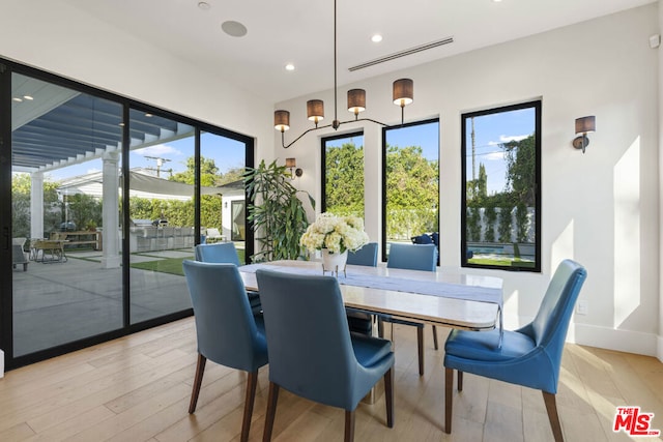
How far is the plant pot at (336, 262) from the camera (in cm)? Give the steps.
Edge pixels: (322, 249), (345, 275)
Real size: about 25.4 cm
Size in the image = sqrt((345 - 322)^2 + (275 - 249)^2) = 35 px
Focal length: about 310 px
Distance = focal length * real size / size in the image = 310 * 25.4 / 35 = 225.0 cm
